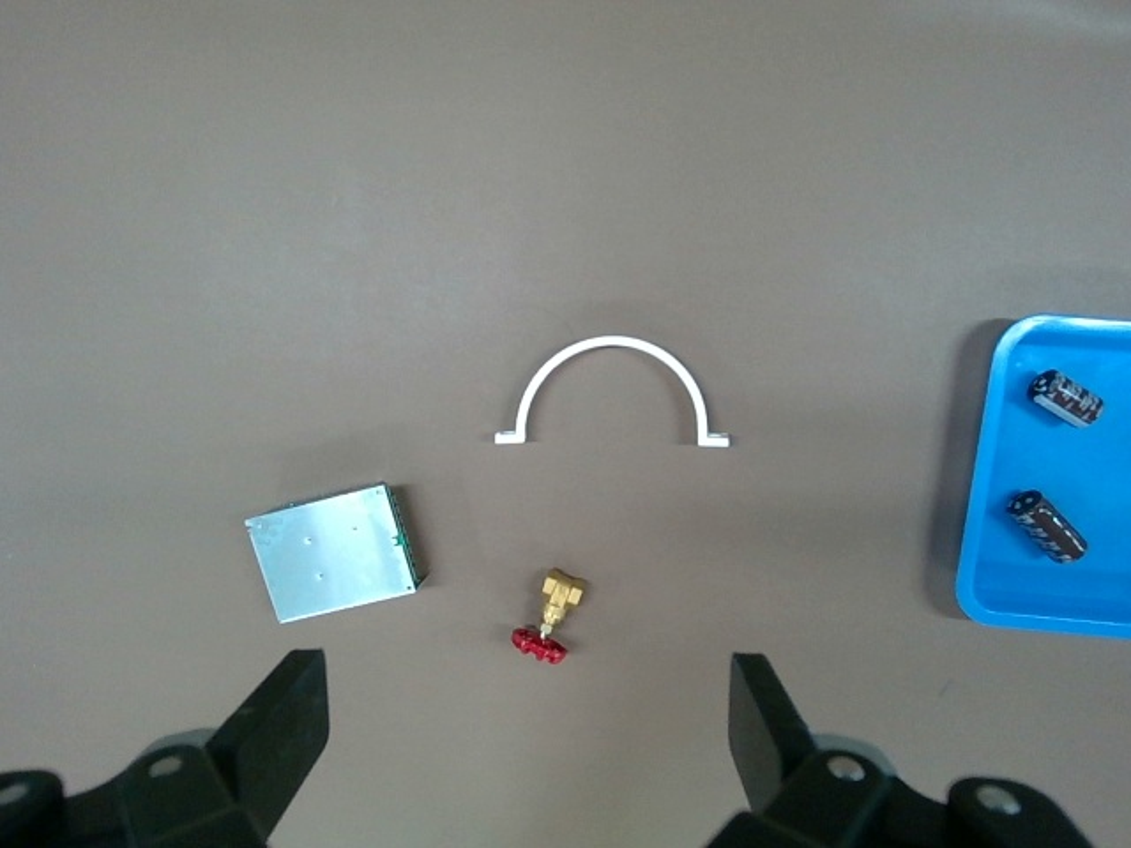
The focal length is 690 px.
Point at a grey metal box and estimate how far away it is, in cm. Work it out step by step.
Pixel: (331, 552)
Edges: (260, 571), (408, 535)
Apparent size = √((408 - 260)² + (571 - 535)²) = 152 px
Physical size ≈ 13.7 cm
Depth = focal length × physical size / apparent size = 690 × 13.7 / 152 = 62.2 cm
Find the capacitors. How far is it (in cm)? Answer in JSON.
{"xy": [1047, 527], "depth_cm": 56.2}
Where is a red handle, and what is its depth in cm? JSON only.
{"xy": [541, 645], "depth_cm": 60.1}
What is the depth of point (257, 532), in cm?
59.7
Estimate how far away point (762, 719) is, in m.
0.12
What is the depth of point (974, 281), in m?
0.57
